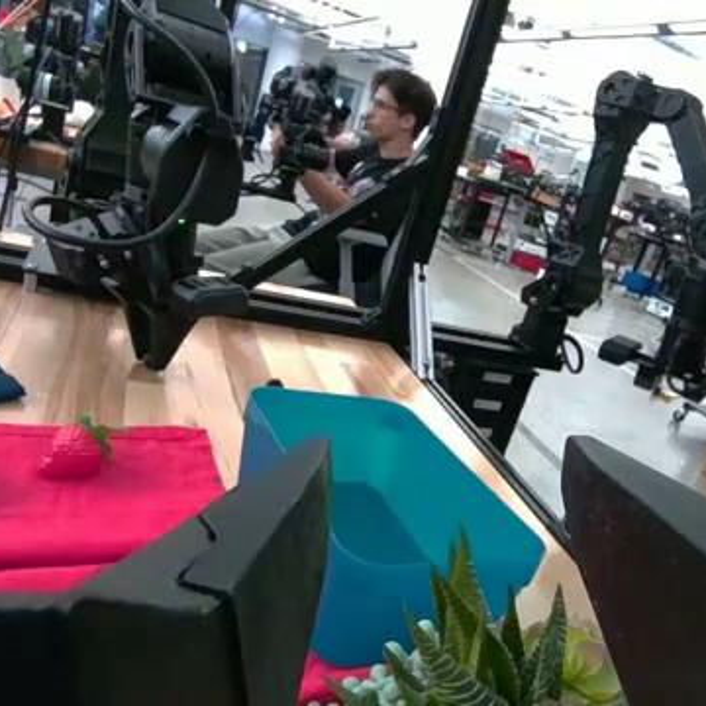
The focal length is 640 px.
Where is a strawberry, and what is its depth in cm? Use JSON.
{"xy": [77, 457], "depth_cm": 38.8}
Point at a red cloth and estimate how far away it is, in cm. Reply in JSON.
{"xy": [12, 530], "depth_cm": 32.8}
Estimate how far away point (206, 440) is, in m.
0.476
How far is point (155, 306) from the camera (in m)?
0.519
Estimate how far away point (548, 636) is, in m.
0.215
